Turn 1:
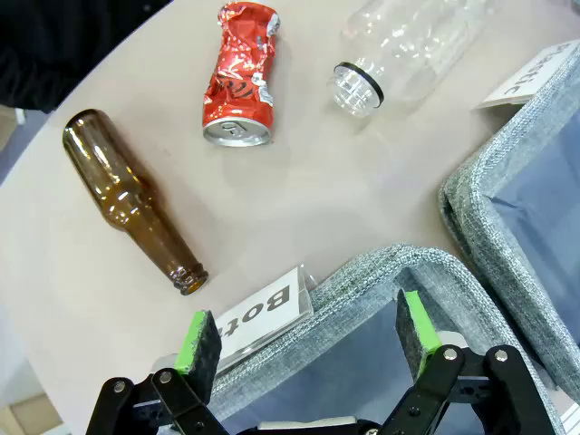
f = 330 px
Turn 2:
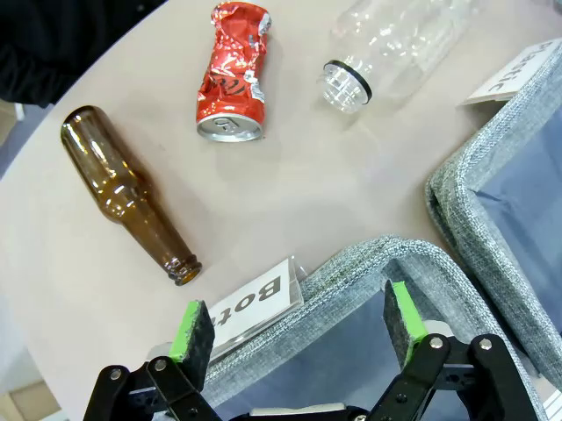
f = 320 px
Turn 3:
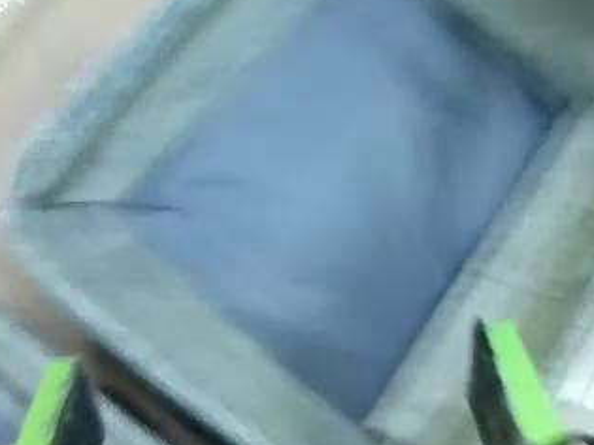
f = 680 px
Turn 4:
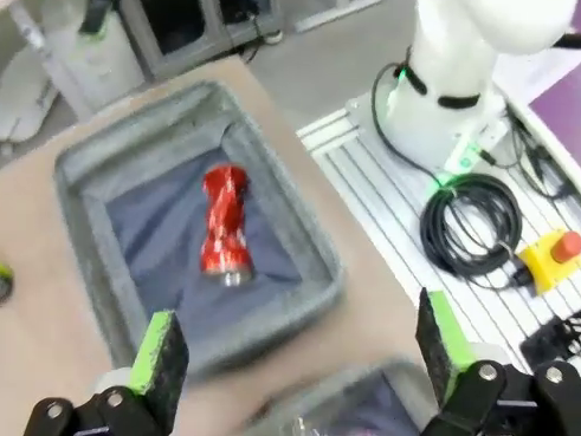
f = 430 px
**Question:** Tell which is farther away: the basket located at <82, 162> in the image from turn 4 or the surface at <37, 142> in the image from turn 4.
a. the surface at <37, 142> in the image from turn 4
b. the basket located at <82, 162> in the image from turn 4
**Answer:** a

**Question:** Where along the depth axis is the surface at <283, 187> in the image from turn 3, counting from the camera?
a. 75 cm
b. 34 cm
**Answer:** b

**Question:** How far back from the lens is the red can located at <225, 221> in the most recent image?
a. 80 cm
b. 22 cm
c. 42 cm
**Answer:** c

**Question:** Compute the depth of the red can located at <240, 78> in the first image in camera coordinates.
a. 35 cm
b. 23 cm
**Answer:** b

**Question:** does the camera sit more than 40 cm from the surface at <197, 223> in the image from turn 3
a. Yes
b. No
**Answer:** b

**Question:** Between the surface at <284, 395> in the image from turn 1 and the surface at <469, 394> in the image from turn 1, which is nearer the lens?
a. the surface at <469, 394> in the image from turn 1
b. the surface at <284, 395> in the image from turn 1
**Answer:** a

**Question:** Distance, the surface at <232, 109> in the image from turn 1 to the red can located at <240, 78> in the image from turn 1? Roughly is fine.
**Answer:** 3 cm

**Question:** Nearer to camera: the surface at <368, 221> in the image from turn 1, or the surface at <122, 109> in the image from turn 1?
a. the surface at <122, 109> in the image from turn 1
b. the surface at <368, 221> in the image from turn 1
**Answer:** b

